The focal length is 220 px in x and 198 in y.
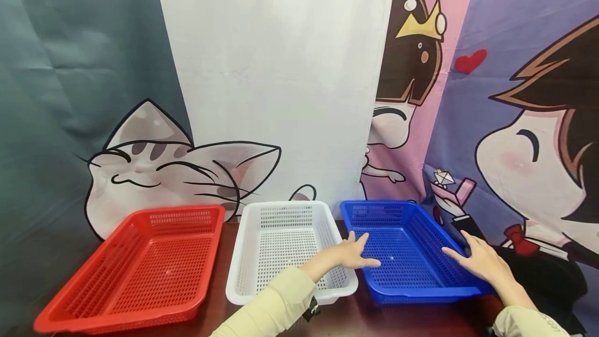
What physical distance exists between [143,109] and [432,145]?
0.810 m

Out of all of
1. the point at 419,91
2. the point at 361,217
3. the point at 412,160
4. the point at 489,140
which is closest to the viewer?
the point at 489,140

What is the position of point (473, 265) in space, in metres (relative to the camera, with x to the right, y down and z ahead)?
(0.350, 0.217, 0.442)

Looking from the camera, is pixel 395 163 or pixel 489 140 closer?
pixel 489 140

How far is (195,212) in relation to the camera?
0.681 m

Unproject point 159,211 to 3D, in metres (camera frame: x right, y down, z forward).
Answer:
(-0.427, 0.141, 0.657)

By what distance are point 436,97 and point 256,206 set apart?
2.091 feet

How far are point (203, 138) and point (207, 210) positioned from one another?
24.2 centimetres

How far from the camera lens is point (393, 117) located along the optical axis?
1.955 ft

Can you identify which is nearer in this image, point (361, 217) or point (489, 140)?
point (489, 140)

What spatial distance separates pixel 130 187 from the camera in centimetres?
64.2

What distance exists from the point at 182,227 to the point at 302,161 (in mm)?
439

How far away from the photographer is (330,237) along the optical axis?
609mm

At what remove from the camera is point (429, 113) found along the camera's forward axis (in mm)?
635

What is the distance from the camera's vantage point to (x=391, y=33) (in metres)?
0.521

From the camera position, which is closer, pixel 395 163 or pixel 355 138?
pixel 355 138

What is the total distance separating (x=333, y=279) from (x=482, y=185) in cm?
45.2

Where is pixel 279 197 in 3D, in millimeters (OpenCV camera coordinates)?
(-71, 107, 734)

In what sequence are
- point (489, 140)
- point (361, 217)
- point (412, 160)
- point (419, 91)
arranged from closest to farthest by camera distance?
point (489, 140), point (419, 91), point (412, 160), point (361, 217)

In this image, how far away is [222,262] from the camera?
60.7 centimetres

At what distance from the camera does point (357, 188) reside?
733mm

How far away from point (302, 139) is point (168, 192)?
0.457 meters

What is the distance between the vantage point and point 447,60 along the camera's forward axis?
567mm
